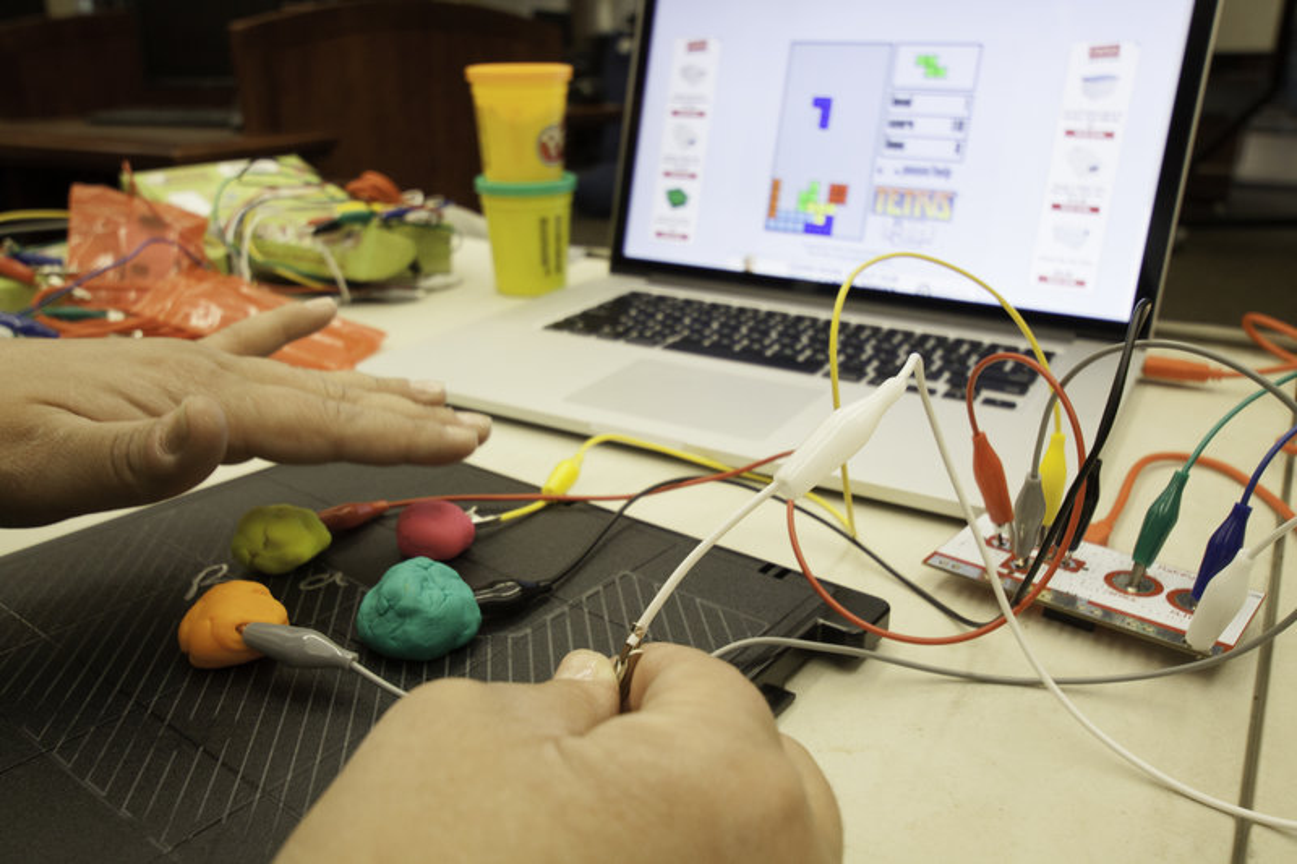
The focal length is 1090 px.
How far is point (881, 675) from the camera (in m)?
0.357
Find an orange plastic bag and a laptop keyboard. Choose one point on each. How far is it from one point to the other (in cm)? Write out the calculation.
Orange plastic bag: pixel (175, 281), depth ≈ 63.9 cm
Laptop keyboard: pixel (801, 341), depth ≈ 58.0 cm
Gap in the image plane ≈ 36.3 cm
Depth gap = 63.9 - 58.0 = 5.9 cm
Total distance = √(gap in the image plane² + depth gap²) = √(36.3² + 5.9²) = 36.8 cm
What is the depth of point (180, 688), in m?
0.337
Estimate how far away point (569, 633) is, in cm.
35.8
